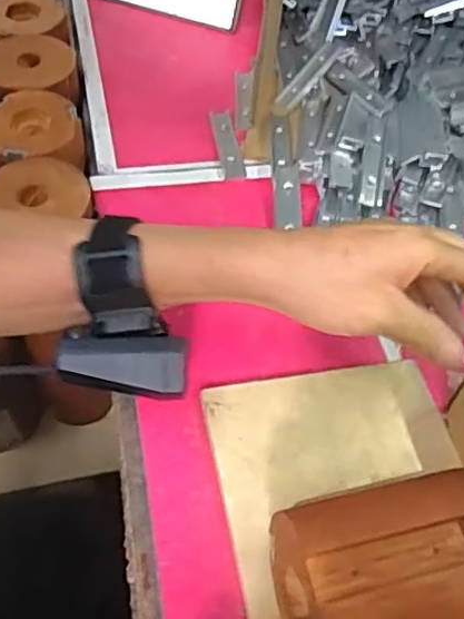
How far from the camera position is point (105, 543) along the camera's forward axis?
1.819 ft

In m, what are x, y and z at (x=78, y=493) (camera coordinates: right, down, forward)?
(-0.140, 0.165, 0.641)

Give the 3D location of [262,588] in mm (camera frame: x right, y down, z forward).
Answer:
(15, 143, 374)

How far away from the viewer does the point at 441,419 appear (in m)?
0.44

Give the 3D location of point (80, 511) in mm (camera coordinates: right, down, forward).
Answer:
(-128, 169, 600)

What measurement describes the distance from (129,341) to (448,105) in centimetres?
36.5

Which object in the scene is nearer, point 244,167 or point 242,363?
point 242,363

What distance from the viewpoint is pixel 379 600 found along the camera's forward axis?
0.977 ft

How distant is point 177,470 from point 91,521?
0.21m

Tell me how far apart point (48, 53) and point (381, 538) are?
0.46 metres

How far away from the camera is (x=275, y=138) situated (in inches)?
22.21

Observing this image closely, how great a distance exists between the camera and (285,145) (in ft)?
1.83

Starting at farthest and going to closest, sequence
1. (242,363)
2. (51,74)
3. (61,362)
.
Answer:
(51,74) → (242,363) → (61,362)

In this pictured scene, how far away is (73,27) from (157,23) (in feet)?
0.28

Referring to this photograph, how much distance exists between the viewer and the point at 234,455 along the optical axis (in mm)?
411

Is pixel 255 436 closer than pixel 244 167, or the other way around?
pixel 255 436

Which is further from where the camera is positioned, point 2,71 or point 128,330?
point 2,71

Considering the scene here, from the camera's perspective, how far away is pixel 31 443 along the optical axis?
698 mm

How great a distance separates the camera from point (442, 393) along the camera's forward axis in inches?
18.13

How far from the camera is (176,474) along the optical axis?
407 mm

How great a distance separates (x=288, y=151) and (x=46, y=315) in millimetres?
267

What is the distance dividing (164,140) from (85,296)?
0.25 metres

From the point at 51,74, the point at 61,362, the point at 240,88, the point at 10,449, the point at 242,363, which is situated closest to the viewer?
the point at 61,362
